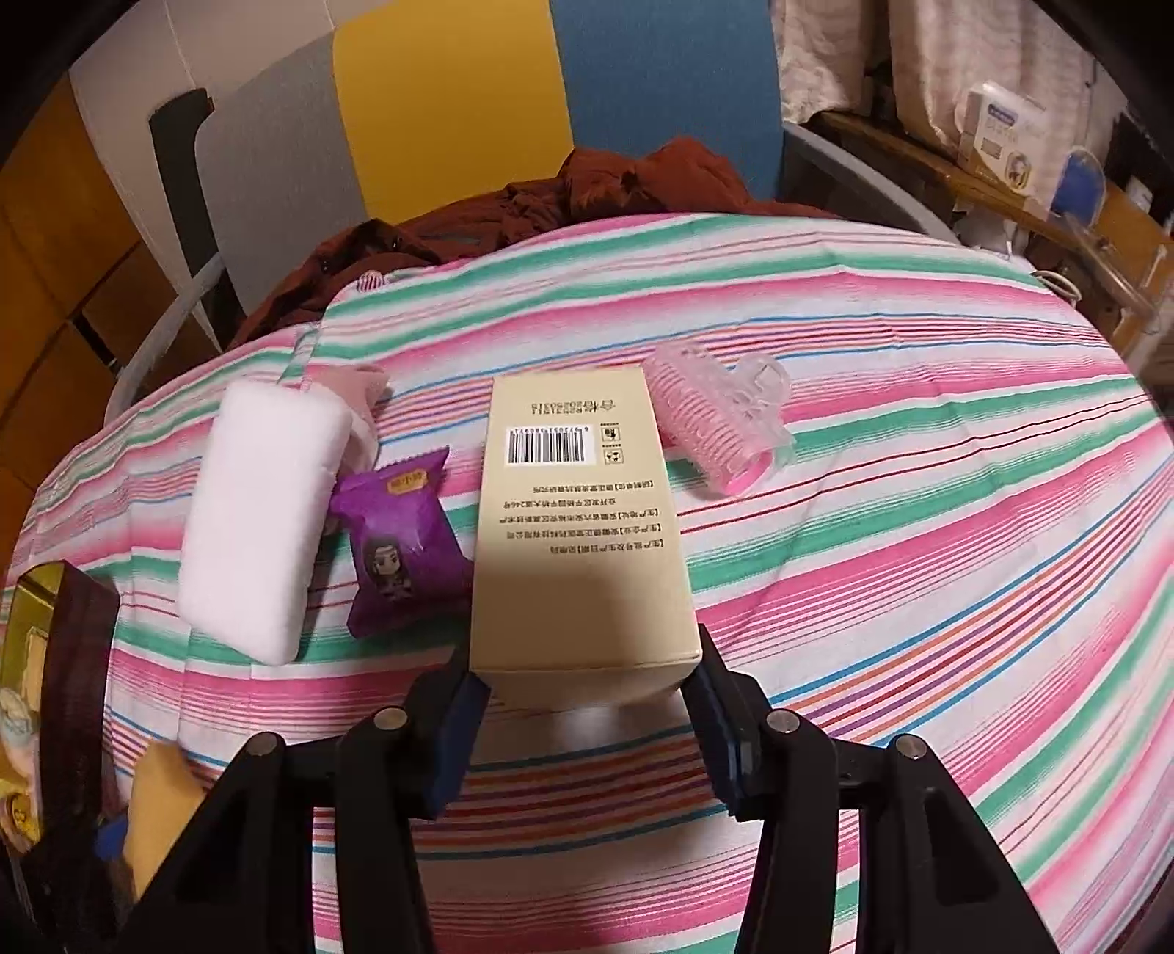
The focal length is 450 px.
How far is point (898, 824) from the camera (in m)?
0.05
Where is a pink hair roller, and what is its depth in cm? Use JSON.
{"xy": [716, 419], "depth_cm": 15.7}
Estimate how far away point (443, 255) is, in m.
0.46
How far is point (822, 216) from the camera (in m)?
0.26
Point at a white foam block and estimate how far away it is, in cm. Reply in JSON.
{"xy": [257, 514], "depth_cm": 12.0}
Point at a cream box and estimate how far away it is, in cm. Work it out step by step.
Pixel: (580, 514)
Endpoints: (474, 548), (679, 528)
Apparent size = sqrt((679 - 474)^2 + (548 - 528)^2) = 206 px
True size ≈ 4.8 cm
Depth = focal length * true size / apparent size = 450 * 4.8 / 206 = 10.5 cm
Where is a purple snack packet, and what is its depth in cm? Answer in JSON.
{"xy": [403, 535], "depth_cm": 13.9}
